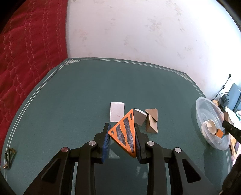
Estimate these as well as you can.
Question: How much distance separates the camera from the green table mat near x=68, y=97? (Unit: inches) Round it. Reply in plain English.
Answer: The green table mat near x=68, y=97 sits 9 in from the camera.

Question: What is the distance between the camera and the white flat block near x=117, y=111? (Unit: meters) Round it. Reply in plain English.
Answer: The white flat block near x=117, y=111 has a depth from the camera of 0.20 m.

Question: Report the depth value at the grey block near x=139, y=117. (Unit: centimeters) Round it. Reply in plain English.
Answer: In this image, the depth of the grey block near x=139, y=117 is roughly 18 cm.

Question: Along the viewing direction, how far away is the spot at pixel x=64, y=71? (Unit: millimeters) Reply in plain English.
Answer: The spot at pixel x=64, y=71 sits 338 mm from the camera.

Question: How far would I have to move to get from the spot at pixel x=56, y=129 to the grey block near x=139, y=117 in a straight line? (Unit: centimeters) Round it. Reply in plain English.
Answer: A straight line from the spot at pixel x=56, y=129 to the grey block near x=139, y=117 would be 18 cm long.

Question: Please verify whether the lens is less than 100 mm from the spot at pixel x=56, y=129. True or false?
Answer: False

